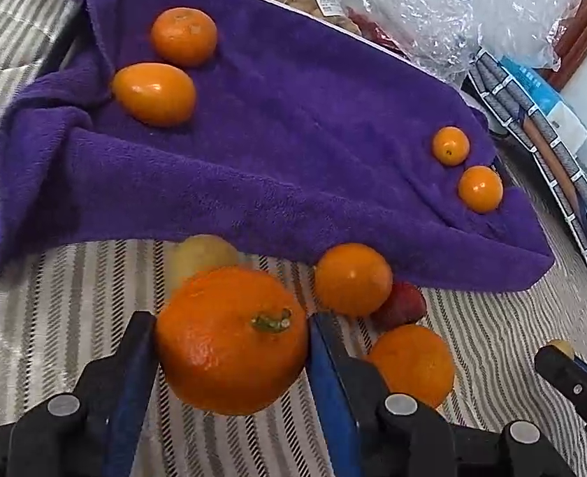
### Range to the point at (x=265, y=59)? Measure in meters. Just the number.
0.288

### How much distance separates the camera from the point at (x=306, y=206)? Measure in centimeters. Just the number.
17.5

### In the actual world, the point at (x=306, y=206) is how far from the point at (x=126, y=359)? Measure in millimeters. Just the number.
104

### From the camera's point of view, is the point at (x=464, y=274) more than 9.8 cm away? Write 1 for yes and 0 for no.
1

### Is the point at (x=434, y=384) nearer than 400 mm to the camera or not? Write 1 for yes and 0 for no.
1

